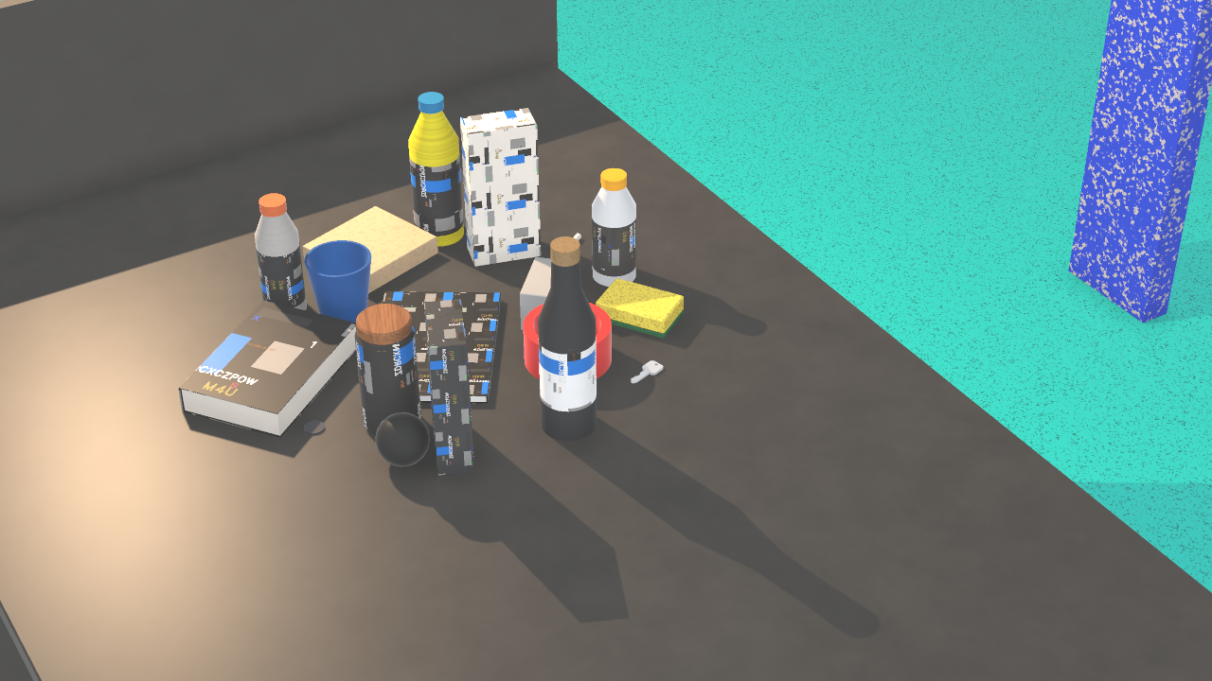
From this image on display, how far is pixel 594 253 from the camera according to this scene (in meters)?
2.338

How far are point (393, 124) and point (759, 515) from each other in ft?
3.019

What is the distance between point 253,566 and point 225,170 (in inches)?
30.49

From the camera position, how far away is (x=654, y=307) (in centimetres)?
226.7

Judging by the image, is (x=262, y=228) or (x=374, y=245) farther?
(x=374, y=245)

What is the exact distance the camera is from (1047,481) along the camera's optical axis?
6.733 ft

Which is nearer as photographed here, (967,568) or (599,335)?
(967,568)

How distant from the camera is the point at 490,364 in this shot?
2.205 meters

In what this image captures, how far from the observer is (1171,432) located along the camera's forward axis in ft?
11.057

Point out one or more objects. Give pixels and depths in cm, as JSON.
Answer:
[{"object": "cup", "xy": [340, 278], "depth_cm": 223.0}, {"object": "bottle", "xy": [614, 230], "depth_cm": 230.1}]

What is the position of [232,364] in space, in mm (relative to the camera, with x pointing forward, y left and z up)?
(2171, 410, -27)

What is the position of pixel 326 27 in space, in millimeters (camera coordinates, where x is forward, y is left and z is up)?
(2587, 366, 410)

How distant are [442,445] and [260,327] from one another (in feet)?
1.026

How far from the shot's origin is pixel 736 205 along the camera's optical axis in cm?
397.1

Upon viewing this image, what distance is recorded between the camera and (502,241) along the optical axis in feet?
7.791

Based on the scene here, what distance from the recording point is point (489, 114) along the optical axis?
91.14 inches

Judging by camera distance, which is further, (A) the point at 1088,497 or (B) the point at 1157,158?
(B) the point at 1157,158

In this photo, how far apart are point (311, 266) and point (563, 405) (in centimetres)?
38.1
